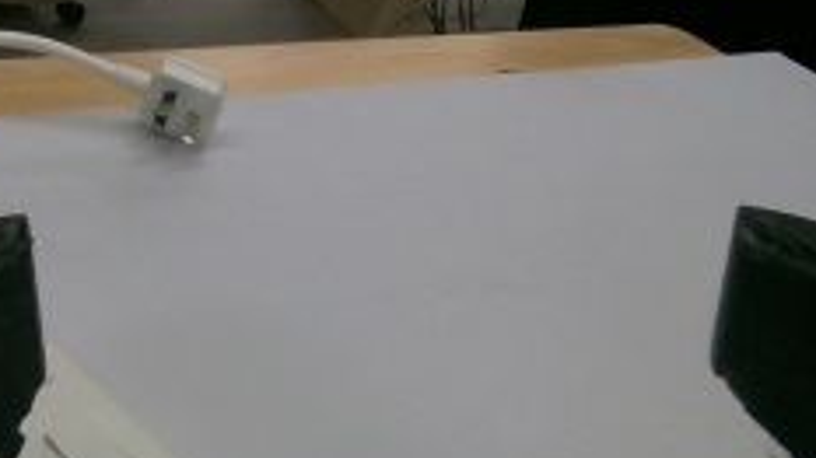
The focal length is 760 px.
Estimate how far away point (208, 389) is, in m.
0.262
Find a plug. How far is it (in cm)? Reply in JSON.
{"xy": [180, 92], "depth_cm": 35.8}
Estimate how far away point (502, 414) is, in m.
0.274
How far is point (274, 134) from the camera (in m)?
0.399
